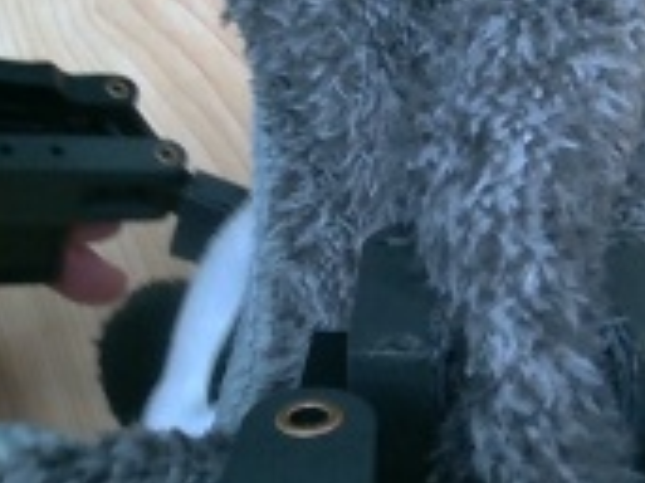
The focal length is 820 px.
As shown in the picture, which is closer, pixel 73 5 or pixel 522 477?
pixel 522 477

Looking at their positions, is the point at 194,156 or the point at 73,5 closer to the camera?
the point at 194,156

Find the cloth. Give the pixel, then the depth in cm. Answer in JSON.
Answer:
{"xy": [484, 73], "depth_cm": 9.8}

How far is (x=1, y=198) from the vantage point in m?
0.185

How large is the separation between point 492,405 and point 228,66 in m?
0.248

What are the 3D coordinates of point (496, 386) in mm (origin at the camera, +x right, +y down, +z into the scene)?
(17, 14, 78)

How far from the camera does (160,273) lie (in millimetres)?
269

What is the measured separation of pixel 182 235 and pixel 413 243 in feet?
0.376

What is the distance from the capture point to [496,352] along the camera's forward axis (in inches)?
3.14

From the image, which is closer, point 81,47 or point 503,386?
point 503,386

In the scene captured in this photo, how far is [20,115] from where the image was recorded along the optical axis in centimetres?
19.1

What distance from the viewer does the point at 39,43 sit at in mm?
341

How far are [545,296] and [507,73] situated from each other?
0.097 ft

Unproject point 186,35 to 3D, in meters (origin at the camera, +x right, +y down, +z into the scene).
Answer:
(-0.050, -0.078, 0.320)

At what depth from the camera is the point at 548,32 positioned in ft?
0.324

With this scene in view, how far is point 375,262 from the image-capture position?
0.310 ft

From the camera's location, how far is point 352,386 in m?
0.078

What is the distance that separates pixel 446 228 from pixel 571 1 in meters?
0.036
